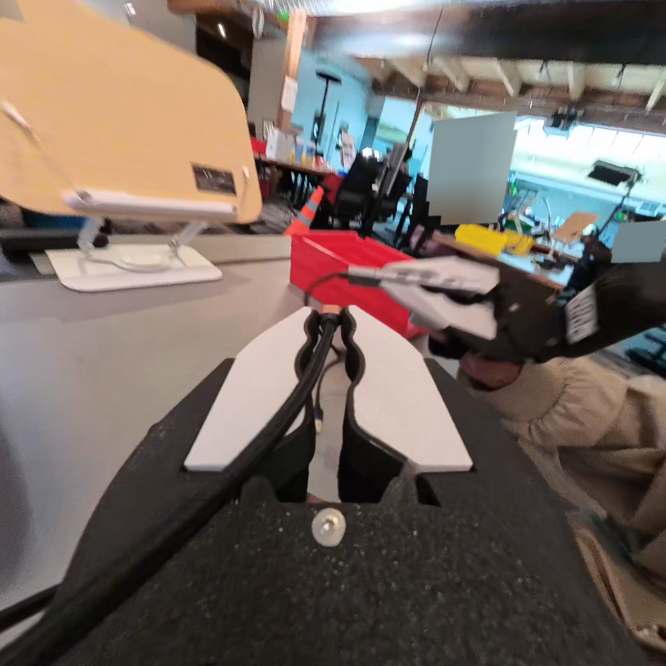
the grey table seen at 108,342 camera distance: 319 mm.
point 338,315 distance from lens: 126 mm.
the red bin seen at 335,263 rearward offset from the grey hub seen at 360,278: 247 mm.
